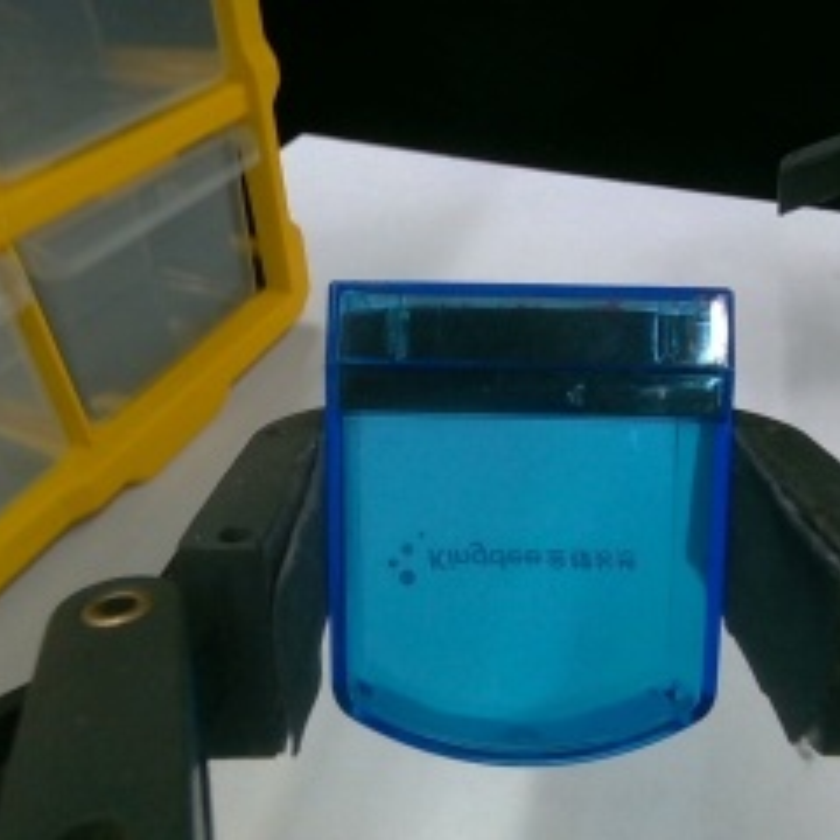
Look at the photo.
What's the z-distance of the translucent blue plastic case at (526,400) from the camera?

0.084 meters

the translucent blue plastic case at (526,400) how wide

0.045 meters

